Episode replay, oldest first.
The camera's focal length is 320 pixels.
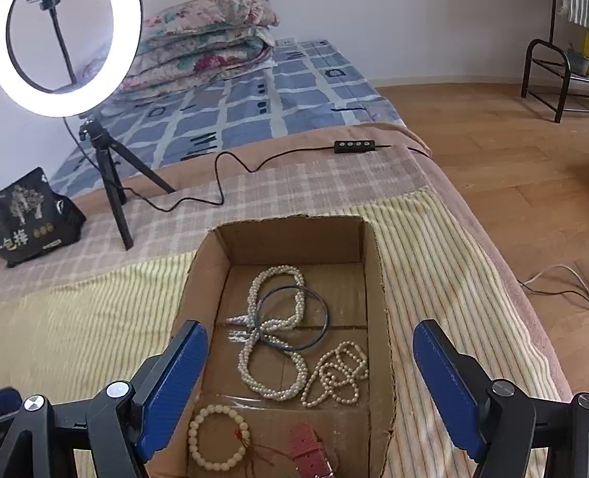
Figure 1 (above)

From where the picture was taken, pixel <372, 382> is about twenty-four centimetres away.
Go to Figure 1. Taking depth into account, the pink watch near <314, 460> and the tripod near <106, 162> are forty-six centimetres apart.
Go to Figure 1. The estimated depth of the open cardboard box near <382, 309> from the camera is twenty-four centimetres.
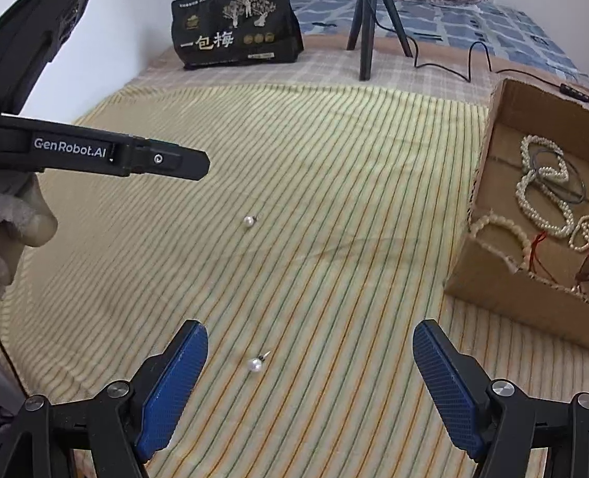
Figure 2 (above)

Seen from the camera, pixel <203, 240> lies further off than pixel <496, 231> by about five centimetres.
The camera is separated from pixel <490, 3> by ninety-seven centimetres.
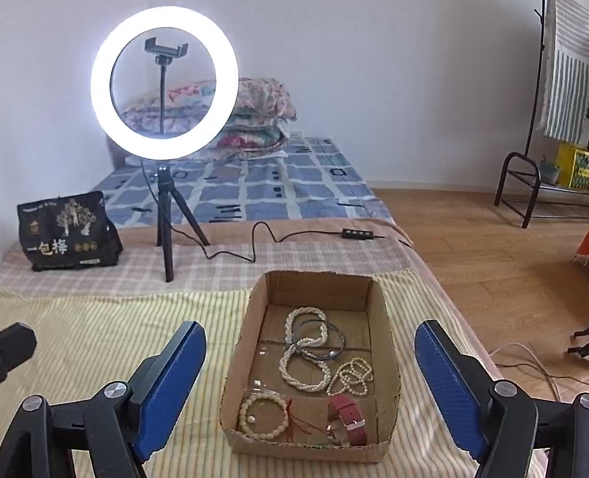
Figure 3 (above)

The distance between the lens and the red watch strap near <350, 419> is twenty-six centimetres.
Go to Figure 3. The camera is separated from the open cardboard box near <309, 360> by forty centimetres.
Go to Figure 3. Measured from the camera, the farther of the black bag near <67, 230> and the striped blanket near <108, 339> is the black bag.
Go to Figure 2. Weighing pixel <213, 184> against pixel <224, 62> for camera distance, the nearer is pixel <213, 184>.
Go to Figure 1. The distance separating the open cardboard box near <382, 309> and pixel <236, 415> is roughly fifteen centimetres.
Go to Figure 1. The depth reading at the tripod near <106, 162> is forty-one centimetres.
